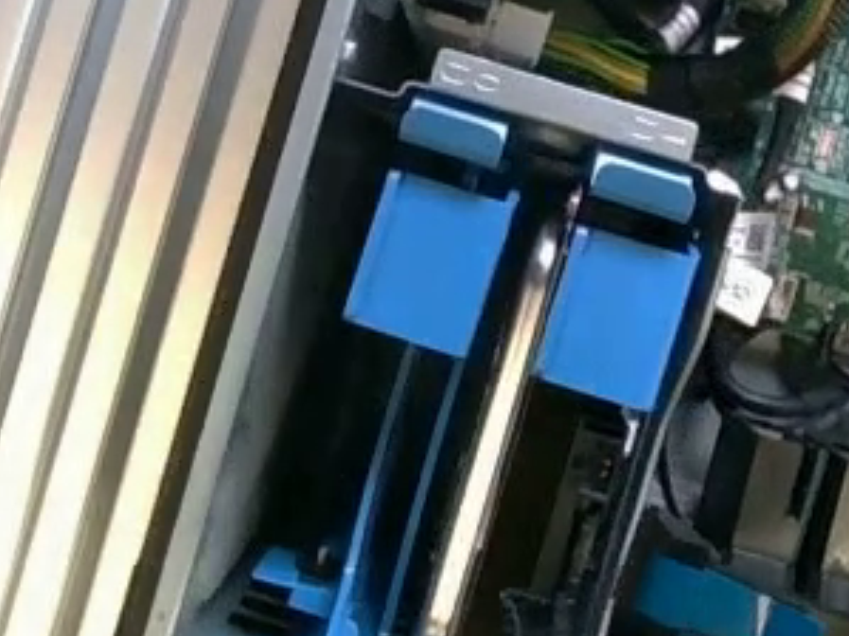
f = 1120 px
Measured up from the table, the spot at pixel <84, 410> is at 0 cm.
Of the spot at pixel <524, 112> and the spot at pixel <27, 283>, the spot at pixel <524, 112> is higher.
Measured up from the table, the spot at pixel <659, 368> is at 16 cm.
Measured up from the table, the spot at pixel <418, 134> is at 16 cm.
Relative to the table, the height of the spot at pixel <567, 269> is 16 cm.
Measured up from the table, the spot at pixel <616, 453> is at 15 cm.
